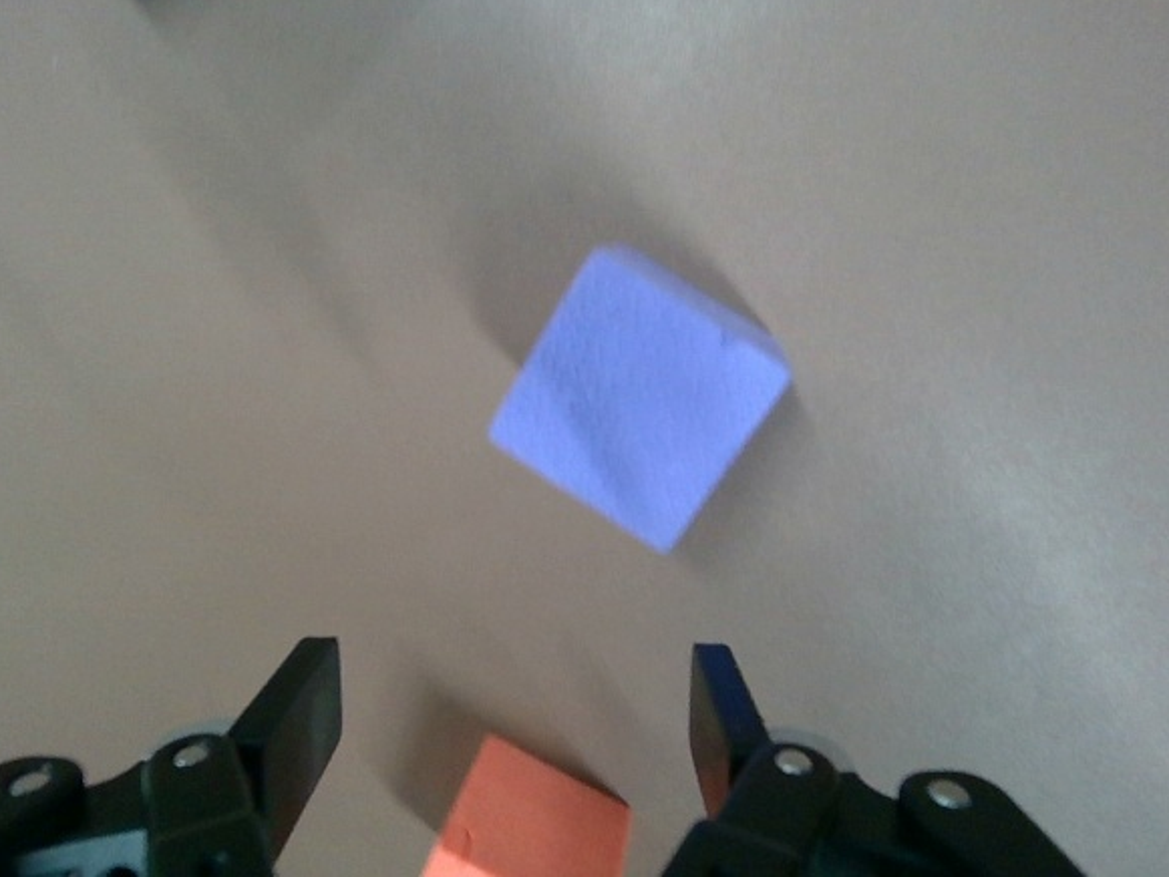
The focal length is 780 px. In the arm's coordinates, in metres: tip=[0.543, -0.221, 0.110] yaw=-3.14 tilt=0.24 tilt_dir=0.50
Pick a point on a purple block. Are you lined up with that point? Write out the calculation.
Purple block: pixel (648, 383)
Where the gripper would land: (603, 513)
Offset right in the picture ≈ 0.022 m
Offset up in the picture ≈ 0.058 m
Picture right, in the arm's axes = (cos(yaw), sin(yaw)) = (cos(-3.14), sin(-3.14)) = (-1.000, -0.002)
Picture up, in the arm's axes = (-sin(yaw), cos(yaw)) = (0.002, -1.000)
Move = offset right × picture right + offset up × picture up = 0.022 × (-1.000, -0.002) + 0.058 × (0.002, -1.000) = (-0.022, -0.058) m
Target = tip + move = (0.543, -0.221) + (-0.022, -0.058) = (0.521, -0.279) m
Length of the move = √((-0.022)² + (-0.058)²) = 0.062 m
Lined up (within 0.02 m)? 0.062 ≥ 0.02, so no
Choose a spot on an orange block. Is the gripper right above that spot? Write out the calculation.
Orange block: pixel (524, 821)
Where the gripper would land: (603, 513)
Offset right in the picture ≈ -0.026 m
Offset up in the picture ≈ -0.113 m
Picture right, in the arm's axes = (cos(yaw), sin(yaw)) = (cos(-3.14), sin(-3.14)) = (-1.000, -0.002)
Picture up, in the arm's axes = (-sin(yaw), cos(yaw)) = (0.002, -1.000)
Move = offset right × picture right + offset up × picture up = -0.026 × (-1.000, -0.002) + (-0.113) × (0.002, -1.000) = (0.026, 0.113) m
Target = tip + move = (0.543, -0.221) + (0.026, 0.113) = (0.569, -0.108) m
Length of the move = √(0.026² + 0.113²) = 0.116 m
Lined up (within 0.02 m)? 0.116 ≥ 0.02, so no
